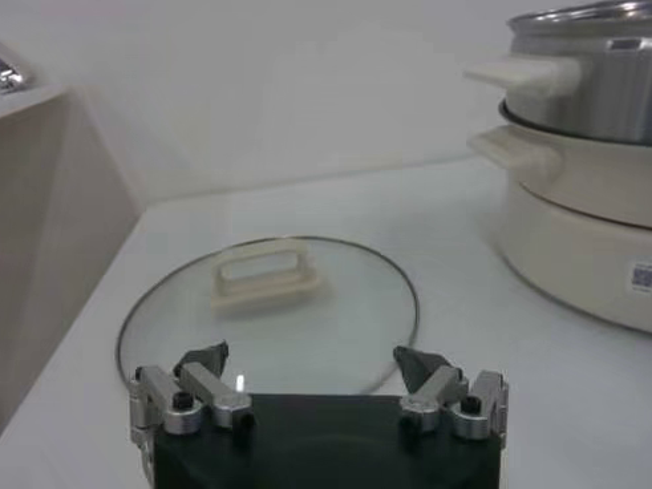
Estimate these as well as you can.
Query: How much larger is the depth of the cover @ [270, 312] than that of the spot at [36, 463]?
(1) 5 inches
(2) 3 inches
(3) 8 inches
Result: (1) 5 inches
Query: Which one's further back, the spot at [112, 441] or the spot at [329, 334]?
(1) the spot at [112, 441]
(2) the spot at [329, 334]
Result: (2) the spot at [329, 334]
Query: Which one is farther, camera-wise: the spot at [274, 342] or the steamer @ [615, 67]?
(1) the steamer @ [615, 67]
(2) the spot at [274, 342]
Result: (2) the spot at [274, 342]
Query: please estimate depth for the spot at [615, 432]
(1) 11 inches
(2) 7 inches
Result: (1) 11 inches
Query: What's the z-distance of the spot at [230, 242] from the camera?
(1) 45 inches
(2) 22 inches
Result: (2) 22 inches
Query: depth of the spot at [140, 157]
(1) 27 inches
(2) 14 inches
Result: (1) 27 inches
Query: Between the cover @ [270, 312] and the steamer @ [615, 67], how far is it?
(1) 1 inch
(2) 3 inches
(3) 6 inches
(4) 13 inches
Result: (4) 13 inches
